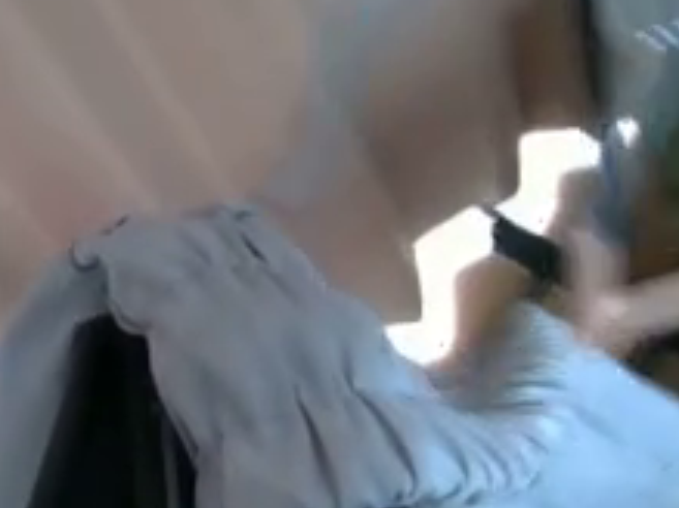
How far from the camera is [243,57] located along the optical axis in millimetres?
936

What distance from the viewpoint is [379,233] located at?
1261mm

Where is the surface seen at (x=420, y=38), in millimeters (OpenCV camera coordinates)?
(73, -218, 1112)

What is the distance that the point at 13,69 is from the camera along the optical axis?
755 millimetres

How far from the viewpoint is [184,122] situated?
0.937 metres

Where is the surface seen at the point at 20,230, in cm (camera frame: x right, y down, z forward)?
(-27.7, -2.3, 85.9)

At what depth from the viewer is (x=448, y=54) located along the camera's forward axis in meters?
1.156

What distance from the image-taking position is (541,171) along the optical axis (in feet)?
4.629

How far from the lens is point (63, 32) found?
30.65 inches

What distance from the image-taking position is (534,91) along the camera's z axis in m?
1.308

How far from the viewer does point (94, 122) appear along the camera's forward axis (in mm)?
831

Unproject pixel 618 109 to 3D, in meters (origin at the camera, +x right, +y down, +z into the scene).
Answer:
(0.246, -0.130, 1.036)
